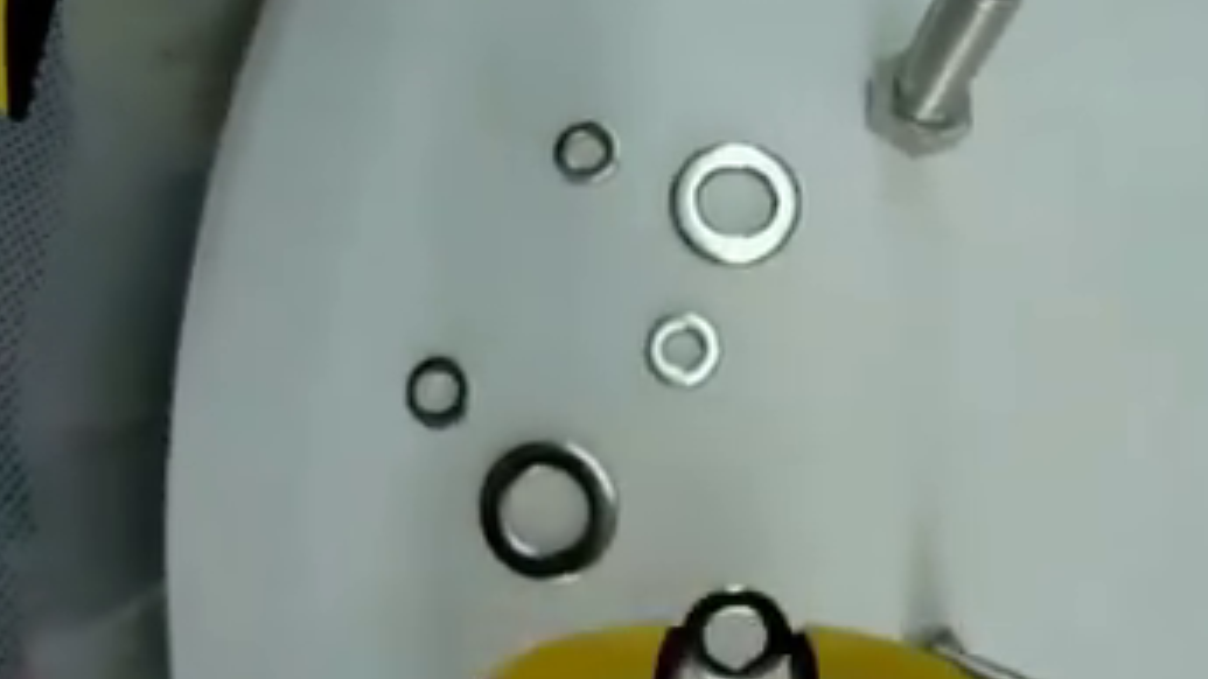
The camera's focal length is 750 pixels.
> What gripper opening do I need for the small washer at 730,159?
3.5 centimeters
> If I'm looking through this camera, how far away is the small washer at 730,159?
20.9 centimeters.
